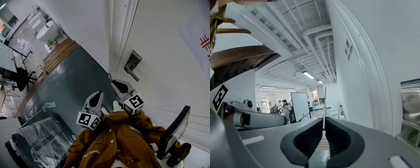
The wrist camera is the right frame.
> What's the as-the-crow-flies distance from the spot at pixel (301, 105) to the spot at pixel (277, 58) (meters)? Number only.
1.6
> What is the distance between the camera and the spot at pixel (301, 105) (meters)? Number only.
2.3
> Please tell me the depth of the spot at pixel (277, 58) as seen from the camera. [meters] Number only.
1.7
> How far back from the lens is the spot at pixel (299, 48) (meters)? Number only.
1.6
